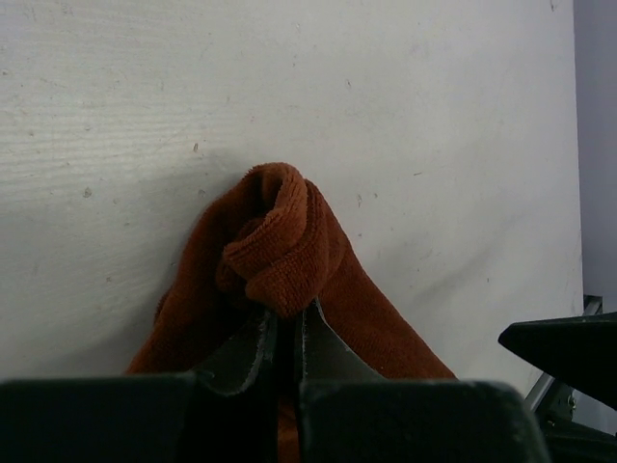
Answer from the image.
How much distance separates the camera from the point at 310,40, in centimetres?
19.2 centimetres.
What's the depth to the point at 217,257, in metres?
0.148 metres.
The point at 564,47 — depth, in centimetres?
46.5 centimetres.
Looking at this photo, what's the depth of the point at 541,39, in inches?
16.1 inches.
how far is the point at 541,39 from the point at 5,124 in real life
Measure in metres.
0.490 metres.
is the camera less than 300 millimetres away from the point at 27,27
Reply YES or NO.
YES.
